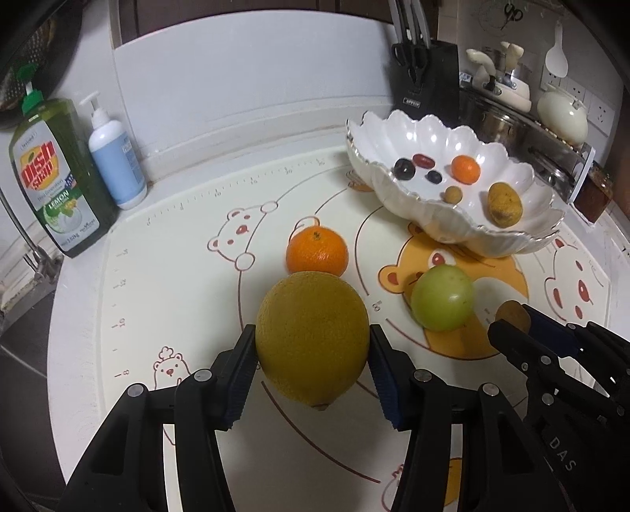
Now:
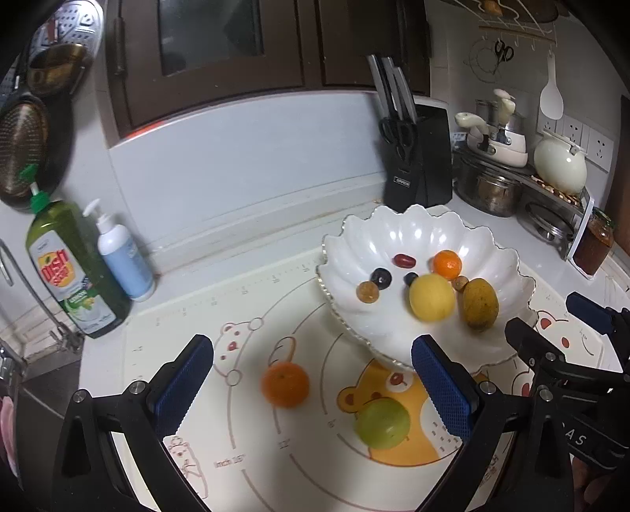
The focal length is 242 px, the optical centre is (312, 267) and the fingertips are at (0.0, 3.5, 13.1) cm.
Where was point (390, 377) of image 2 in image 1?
[431, 258]
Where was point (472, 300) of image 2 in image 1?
[497, 194]
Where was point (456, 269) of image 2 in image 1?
[475, 171]
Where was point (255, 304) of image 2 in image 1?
[266, 191]
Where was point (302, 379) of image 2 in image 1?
[341, 245]
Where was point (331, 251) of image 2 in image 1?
[356, 136]
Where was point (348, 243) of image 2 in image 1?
[367, 136]
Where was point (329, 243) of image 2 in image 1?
[352, 128]
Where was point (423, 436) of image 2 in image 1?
[478, 324]
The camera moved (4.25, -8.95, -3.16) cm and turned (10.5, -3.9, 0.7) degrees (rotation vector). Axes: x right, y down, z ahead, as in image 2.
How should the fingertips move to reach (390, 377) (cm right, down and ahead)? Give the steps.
Match in image 1: (431, 258)
Lens distortion: too large to triangulate
Depth by eye ≈ 22.9 cm
Right of the camera ≈ 8.3 cm
Down from the camera ≈ 11.7 cm
Offset = (right, down, depth) − fingertips = (8.3, 11.7, 22.9) − (0.0, 3.5, 13.1) = (8.3, 8.2, 9.8) cm
If I closed now, would that point be between the fingertips? no
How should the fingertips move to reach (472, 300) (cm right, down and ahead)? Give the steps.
Match in image 1: (497, 194)
Lens distortion: too large to triangulate
Depth by eye ≈ 24.6 cm
Right of the camera ≈ 19.5 cm
Down from the camera ≈ 4.0 cm
Offset = (right, down, depth) − fingertips = (19.5, 4.0, 24.6) − (0.0, 3.5, 13.1) = (19.5, 0.5, 11.5) cm
If I closed now, would that point be between the fingertips? no
